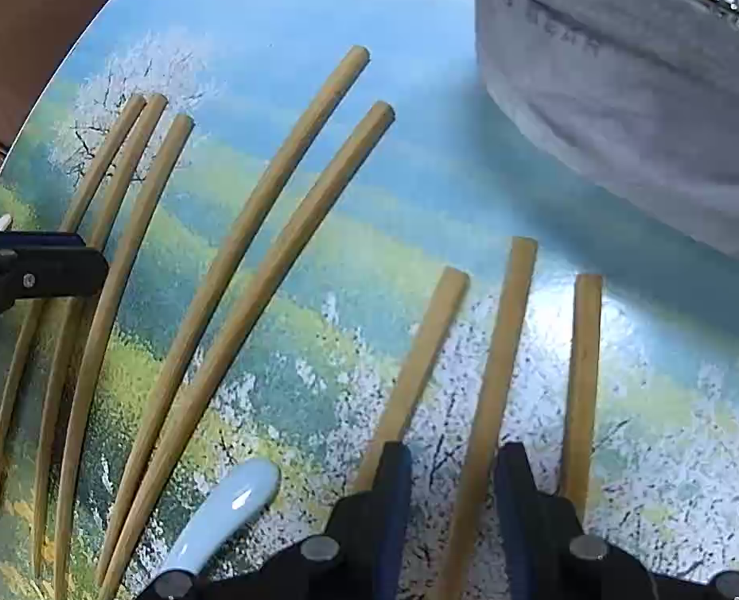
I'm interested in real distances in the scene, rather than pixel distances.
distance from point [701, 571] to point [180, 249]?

20.1 centimeters.

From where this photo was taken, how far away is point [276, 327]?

15.2 centimeters.

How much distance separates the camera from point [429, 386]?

13.2 centimeters.

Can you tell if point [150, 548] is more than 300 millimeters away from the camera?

No.

